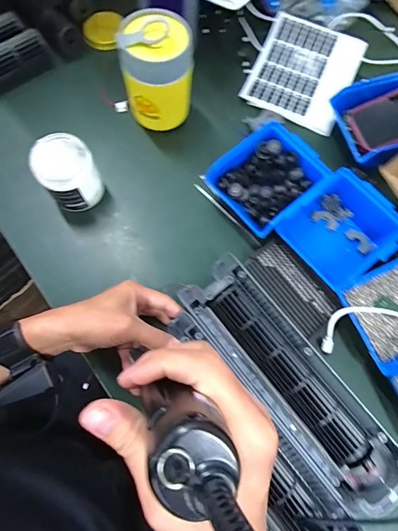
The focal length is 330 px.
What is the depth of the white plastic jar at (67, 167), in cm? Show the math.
Edges: (46, 135), (88, 209)
Actual span ≈ 11.7 cm
Span in the image = √((88 - 46)² + (209 - 135)²) = 85 px
Distance from the camera = focal length · actual span / span in the image = 330 · 11.7 / 85 = 45.4 cm
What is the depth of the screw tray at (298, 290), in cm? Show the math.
Edges: (251, 254), (324, 334)
Actual span ≈ 14.6 cm
Span in the image = √((324 - 251)² + (334 - 254)²) = 108 px
Distance from the camera = focal length · actual span / span in the image = 330 · 14.6 / 108 = 44.6 cm
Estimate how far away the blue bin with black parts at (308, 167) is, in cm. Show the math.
Edges: (229, 208), (301, 138)
Actual span ≈ 14.1 cm
Span in the image = √((301 - 229)² + (208 - 138)²) = 100 px
Distance from the camera = focal length · actual span / span in the image = 330 · 14.1 / 100 = 46.5 cm
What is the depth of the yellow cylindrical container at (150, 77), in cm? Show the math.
Edges: (154, 8), (154, 131)
Actual span ≈ 17.8 cm
Span in the image = 131 - 8 = 123 px
Distance from the camera = focal length · actual span / span in the image = 330 · 17.8 / 123 = 47.8 cm
